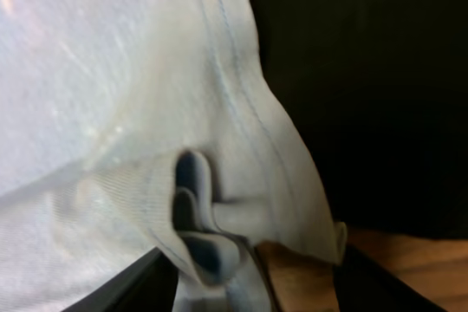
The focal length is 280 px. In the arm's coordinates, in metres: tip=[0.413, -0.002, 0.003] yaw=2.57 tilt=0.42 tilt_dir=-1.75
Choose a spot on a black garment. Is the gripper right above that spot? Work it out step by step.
Black garment: at (400, 76)
Going straight down, the gripper lands at: (257, 250)
Offset right in the image ≈ 0.046 m
Offset up in the image ≈ 0.061 m
Image right, in the arm's axes = (cos(yaw), sin(yaw)) = (cos(2.57), sin(2.57)) = (-0.841, 0.541)
Image up, in the arm's axes = (-sin(yaw), cos(yaw)) = (-0.541, -0.841)
Move = offset right × image right + offset up × image up = 0.046 × (-0.841, 0.541) + 0.061 × (-0.541, -0.841) = (-0.072, -0.026) m
Goal = tip + move = (0.413, -0.002) + (-0.072, -0.026) = (0.341, -0.028) m
Distance to move = √((-0.072)² + (-0.026)²) = 0.077 m
Lined up (within 0.02 m)? 0.077 ≥ 0.02, so no
